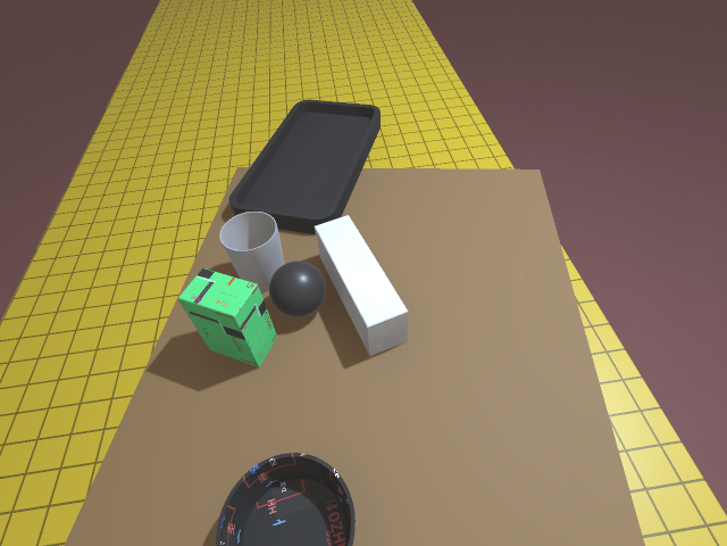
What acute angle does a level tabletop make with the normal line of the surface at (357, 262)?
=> ~90 deg.
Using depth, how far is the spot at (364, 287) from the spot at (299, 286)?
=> ~61 millimetres.
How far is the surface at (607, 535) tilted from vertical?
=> ~90 deg.
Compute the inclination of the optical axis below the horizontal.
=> ~49 deg.
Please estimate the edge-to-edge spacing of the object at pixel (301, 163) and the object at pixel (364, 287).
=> ~35 millimetres.
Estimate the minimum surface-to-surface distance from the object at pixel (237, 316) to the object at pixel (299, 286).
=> ~15 millimetres.
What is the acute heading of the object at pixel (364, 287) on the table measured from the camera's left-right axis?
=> ~67 deg.
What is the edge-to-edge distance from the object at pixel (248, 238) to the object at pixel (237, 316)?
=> ~38 millimetres.
